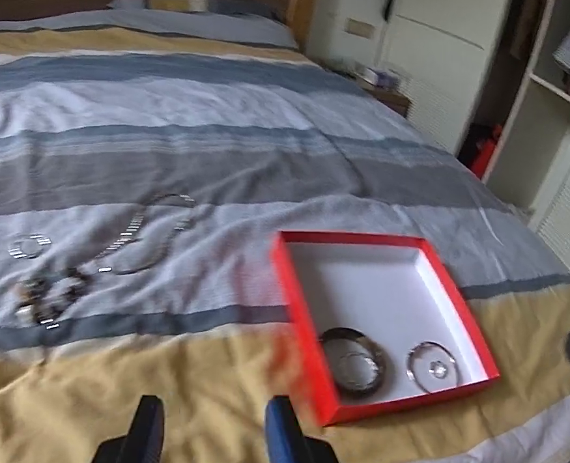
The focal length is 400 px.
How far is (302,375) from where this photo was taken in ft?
1.100

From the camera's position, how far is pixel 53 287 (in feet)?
1.085

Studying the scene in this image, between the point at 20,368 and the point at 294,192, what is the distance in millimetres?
422

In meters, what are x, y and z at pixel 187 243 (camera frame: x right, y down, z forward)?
(-0.108, 0.012, 0.437)

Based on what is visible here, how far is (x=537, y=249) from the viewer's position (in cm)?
67.3

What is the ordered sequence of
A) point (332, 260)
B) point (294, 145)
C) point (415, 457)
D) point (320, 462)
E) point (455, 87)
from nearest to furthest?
point (320, 462)
point (415, 457)
point (332, 260)
point (294, 145)
point (455, 87)

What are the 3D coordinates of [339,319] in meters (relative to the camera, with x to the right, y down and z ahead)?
(0.058, 0.089, 0.405)

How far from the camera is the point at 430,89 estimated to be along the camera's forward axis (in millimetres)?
1802

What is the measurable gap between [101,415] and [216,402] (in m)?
0.091

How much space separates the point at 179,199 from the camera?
504mm

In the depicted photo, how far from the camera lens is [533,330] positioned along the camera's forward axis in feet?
1.556

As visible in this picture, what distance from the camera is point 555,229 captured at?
123.5cm

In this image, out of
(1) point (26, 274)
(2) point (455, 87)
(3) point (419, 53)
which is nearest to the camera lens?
(1) point (26, 274)

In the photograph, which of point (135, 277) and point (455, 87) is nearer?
point (135, 277)

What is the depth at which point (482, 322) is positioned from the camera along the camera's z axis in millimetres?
458

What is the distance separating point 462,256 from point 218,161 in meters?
0.394

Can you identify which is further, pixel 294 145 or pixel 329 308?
pixel 294 145

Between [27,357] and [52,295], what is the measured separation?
71 millimetres

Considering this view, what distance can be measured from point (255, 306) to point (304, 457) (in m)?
0.302

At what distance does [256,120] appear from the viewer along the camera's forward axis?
30.82 inches

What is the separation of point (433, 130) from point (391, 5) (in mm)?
814

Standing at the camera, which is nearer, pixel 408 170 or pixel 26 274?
pixel 26 274

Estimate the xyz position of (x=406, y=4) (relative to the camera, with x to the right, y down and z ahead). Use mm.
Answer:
(705, -1255, 1868)
